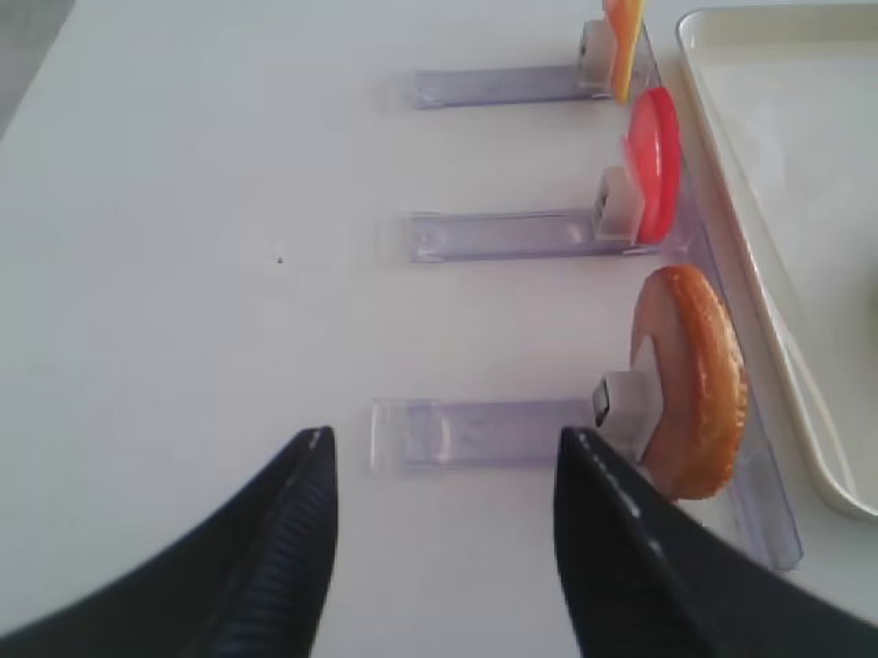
Scanning the photo from top to bottom, which of the cheese slice at column 624, row 26 or the tomato slice at column 656, row 165 would you reach last?
A: the tomato slice
B: the cheese slice
Answer: A
Pushing the tomato slice at column 656, row 165 from its left side in the image, would it travel toward the middle or the edge of the photo?
A: the edge
B: the middle
Answer: A
